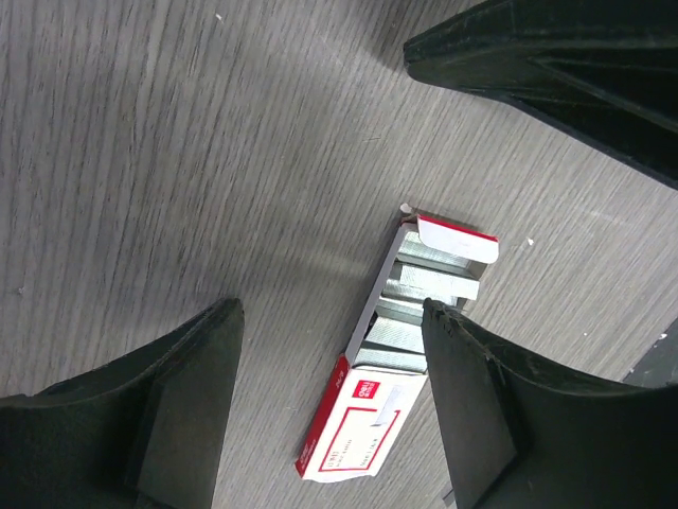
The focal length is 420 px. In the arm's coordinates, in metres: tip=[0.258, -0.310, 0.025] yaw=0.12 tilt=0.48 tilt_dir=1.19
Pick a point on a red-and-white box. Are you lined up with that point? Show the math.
Red-and-white box: pixel (368, 400)
Where the gripper would land: (323, 291)
Error right in the picture ≈ 0.016 m
Error up in the picture ≈ -0.051 m
Picture right, in the arm's axes = (cos(yaw), sin(yaw)) = (cos(0.12), sin(0.12)) = (0.993, 0.120)
Picture up, in the arm's axes = (-sin(yaw), cos(yaw)) = (-0.120, 0.993)
Move = error right × picture right + error up × picture up = 0.016 × (0.993, 0.120) + (-0.051) × (-0.120, 0.993) = (0.022, -0.049) m
Goal = tip + move = (0.258, -0.310) + (0.022, -0.049) = (0.280, -0.359) m
Distance to move = √(0.022² + (-0.049)²) = 0.054 m
Lined up (within 0.02 m)? 0.054 ≥ 0.02, so no
